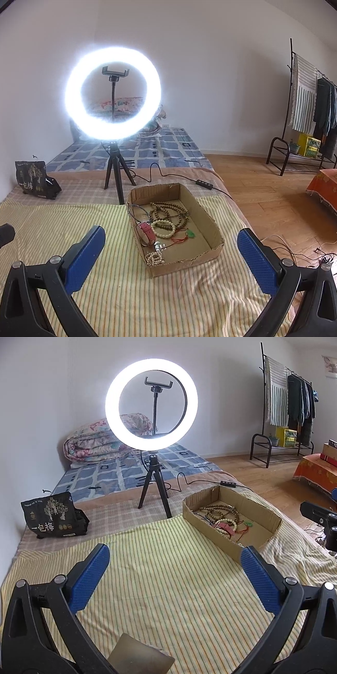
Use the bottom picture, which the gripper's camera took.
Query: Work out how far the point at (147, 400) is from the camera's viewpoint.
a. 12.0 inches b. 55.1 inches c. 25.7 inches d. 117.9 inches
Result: b
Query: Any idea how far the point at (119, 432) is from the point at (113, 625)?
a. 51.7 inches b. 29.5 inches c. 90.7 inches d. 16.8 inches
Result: d
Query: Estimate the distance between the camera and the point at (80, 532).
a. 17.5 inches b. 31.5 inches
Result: a
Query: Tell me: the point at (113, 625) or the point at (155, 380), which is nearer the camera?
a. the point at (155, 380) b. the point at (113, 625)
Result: b
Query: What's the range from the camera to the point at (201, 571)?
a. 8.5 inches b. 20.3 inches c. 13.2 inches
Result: c
